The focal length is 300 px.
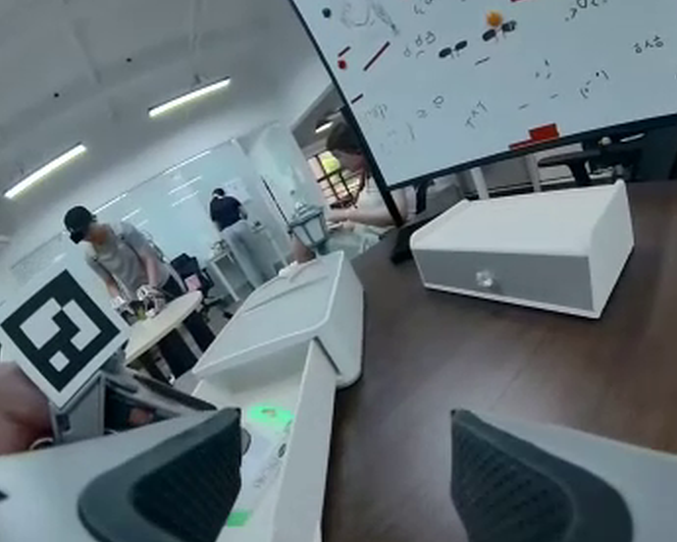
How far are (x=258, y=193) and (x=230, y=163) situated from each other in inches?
28.05

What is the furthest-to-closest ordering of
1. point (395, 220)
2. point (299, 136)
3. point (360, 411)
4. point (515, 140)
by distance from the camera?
point (299, 136)
point (395, 220)
point (515, 140)
point (360, 411)

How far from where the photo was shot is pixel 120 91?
3.541 metres

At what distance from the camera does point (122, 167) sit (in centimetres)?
415.9

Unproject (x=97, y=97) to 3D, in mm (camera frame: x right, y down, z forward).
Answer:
(-3622, -2601, 3329)

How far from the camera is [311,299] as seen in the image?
39.4 centimetres

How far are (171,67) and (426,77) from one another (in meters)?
5.012

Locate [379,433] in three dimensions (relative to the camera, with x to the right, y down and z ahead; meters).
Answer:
(0.037, 0.146, 0.245)

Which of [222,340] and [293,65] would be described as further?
[293,65]

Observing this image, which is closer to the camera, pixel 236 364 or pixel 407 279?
pixel 236 364

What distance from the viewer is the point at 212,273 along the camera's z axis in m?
4.355

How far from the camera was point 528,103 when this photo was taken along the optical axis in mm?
510

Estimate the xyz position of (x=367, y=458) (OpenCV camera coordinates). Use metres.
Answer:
(0.025, 0.159, 0.225)

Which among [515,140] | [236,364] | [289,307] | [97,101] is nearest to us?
[236,364]

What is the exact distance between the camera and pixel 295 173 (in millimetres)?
5270

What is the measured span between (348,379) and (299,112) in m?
5.489

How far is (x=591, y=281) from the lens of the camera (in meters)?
0.208

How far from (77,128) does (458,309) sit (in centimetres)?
590.4

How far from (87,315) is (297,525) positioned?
0.596ft

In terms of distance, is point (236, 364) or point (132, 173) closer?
point (236, 364)

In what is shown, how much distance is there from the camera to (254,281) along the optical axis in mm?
4077

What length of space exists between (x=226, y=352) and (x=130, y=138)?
5588 mm

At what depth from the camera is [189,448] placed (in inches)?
2.44
